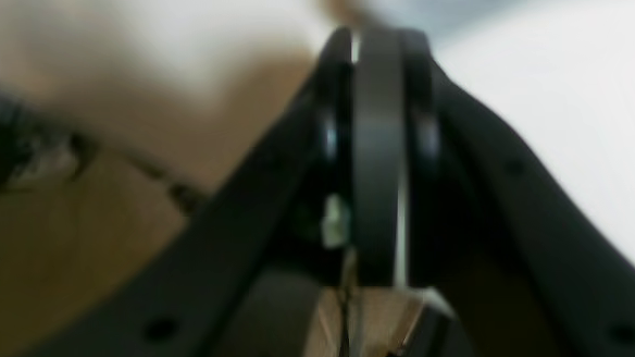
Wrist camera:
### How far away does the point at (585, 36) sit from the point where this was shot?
0.142 meters.

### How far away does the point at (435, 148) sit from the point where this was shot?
0.089 meters.

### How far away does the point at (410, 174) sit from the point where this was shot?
0.091 meters.

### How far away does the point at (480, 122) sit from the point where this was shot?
0.088 meters.

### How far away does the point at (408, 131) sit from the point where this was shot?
0.091 meters.

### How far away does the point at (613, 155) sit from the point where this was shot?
0.145 meters.

